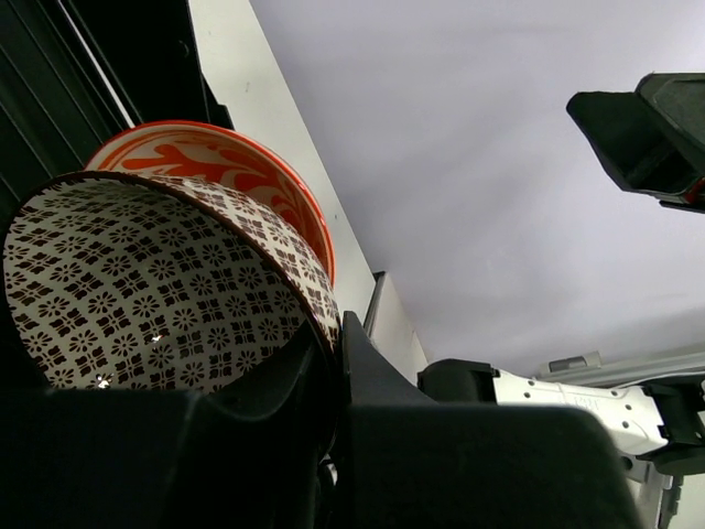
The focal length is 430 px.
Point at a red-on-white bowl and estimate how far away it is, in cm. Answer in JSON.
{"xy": [220, 160], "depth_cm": 17.9}
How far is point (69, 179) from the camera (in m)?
0.116
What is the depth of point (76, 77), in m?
0.226
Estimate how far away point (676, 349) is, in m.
0.722
